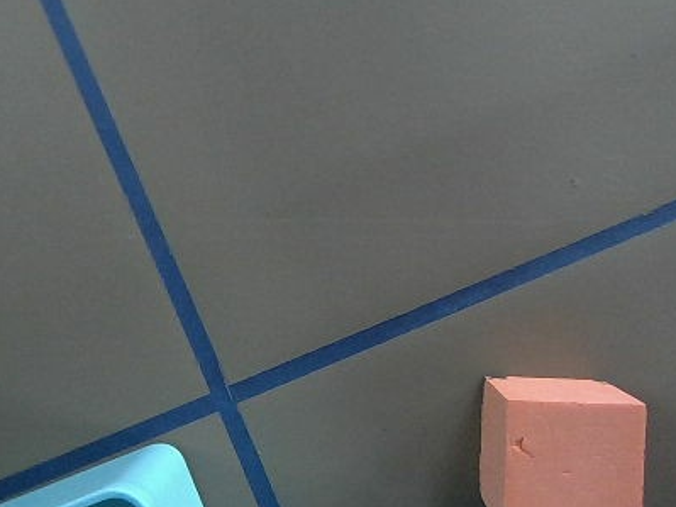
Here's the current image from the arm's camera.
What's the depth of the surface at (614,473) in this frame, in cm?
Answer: 34.1 centimeters
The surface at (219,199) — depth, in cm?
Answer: 39.4 centimeters
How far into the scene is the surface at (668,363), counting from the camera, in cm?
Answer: 40.0 centimeters
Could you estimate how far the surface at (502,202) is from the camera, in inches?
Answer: 15.6 inches
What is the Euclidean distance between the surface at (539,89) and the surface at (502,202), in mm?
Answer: 61 millimeters
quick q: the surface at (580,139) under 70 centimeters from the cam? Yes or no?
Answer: yes
